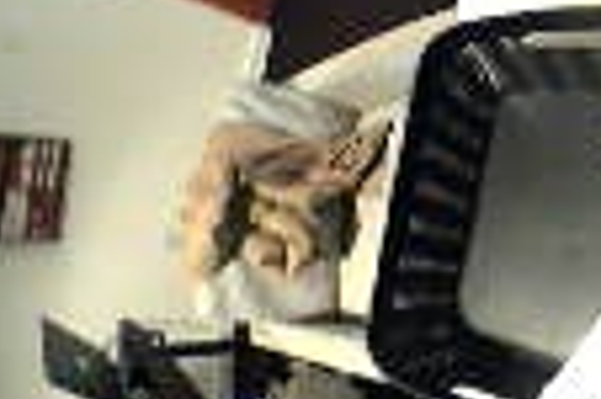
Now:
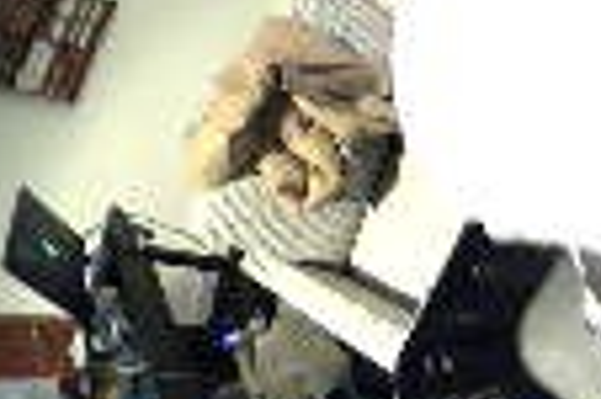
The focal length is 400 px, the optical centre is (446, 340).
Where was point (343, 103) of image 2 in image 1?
[296, 179]
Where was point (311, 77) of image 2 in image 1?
[264, 165]
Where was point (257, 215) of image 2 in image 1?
[251, 290]
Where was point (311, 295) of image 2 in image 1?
[314, 344]
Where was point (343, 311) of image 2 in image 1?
[344, 348]
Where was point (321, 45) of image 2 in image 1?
[265, 136]
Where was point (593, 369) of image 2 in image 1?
[517, 312]
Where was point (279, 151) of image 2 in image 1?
[254, 233]
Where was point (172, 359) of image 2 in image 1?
out of view
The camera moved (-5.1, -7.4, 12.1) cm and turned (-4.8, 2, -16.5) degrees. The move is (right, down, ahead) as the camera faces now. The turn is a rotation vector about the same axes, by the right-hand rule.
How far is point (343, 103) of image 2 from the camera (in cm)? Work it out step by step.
Match in image 1: (296, 179)
Lens distortion: too large to triangulate
Depth by eye ≈ 73.9 cm
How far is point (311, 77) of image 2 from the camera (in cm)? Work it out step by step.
Match in image 1: (264, 165)
Lens distortion: too large to triangulate
Depth by eye ≈ 67.6 cm
